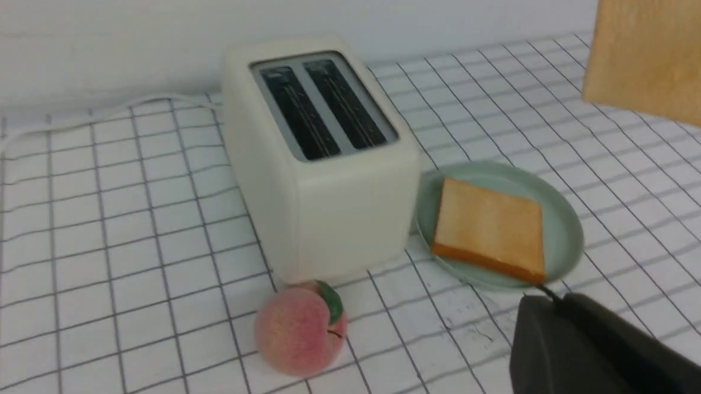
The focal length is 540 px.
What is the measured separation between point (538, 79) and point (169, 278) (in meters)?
0.644

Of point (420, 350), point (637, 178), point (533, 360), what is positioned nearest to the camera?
point (533, 360)

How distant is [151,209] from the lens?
1.901ft

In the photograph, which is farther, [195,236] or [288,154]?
[195,236]

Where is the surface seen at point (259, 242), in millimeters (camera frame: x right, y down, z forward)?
(-95, 48, 564)

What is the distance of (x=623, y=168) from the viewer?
0.730 m

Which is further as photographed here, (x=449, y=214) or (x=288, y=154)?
(x=449, y=214)

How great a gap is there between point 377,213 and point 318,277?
8.6 centimetres

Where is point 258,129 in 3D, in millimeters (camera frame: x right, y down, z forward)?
(-75, -55, 440)

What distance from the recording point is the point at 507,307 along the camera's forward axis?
0.551 metres

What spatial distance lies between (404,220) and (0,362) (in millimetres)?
365

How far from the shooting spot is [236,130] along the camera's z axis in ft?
1.691

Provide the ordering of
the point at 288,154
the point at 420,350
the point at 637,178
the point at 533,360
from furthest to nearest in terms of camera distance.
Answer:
the point at 637,178
the point at 420,350
the point at 288,154
the point at 533,360

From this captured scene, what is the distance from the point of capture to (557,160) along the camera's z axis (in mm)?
724

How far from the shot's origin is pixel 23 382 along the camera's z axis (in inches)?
17.29

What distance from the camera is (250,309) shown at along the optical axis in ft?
1.656

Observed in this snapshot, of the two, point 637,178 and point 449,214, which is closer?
point 449,214

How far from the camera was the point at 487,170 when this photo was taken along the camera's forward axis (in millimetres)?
664

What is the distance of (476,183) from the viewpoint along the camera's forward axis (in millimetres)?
653

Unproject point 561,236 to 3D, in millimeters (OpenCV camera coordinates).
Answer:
(232, 44, 595)

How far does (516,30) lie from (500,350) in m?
0.568

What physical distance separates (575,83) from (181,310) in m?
0.697

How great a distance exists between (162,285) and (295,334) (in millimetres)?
168
